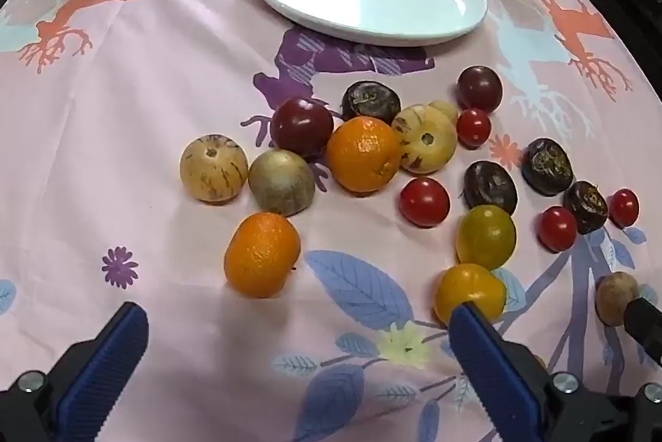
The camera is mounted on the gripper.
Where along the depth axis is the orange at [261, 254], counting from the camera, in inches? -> I'd estimate 7.2 in.
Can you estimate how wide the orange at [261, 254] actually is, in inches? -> About 1.4 in, judging by the image.
